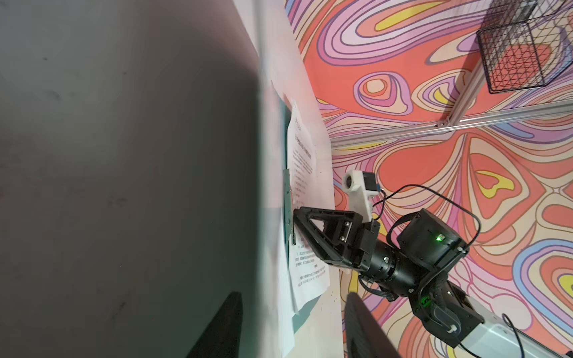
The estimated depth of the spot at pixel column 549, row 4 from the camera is 43.4 cm.
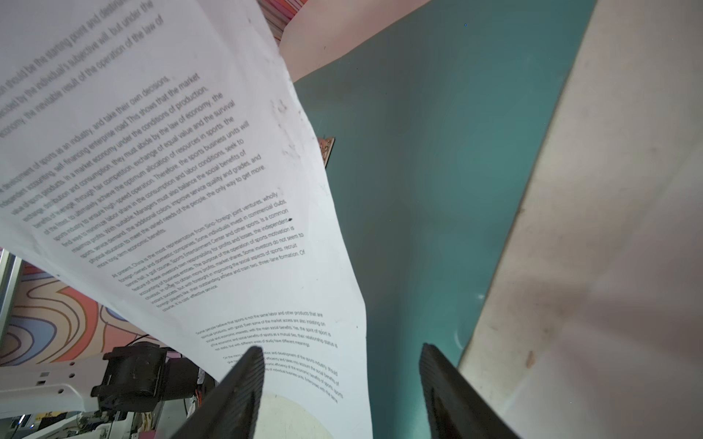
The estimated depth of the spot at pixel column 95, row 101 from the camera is 11.5 cm.
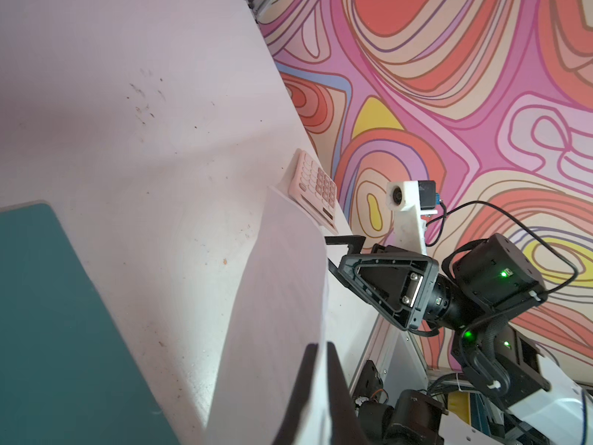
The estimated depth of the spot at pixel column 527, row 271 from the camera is 22.0 cm.
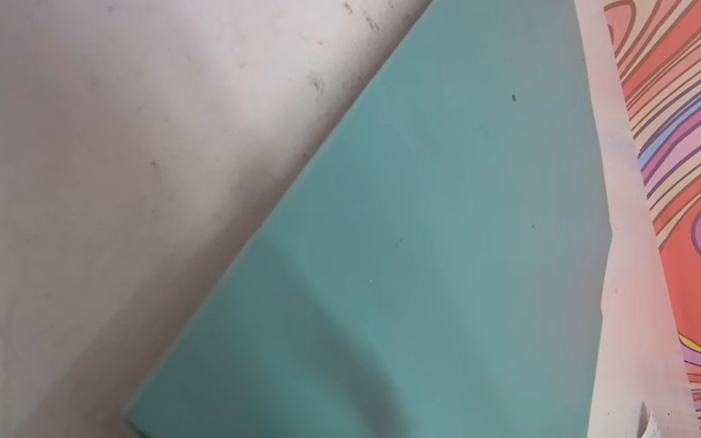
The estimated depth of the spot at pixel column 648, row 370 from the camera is 42.5 cm.
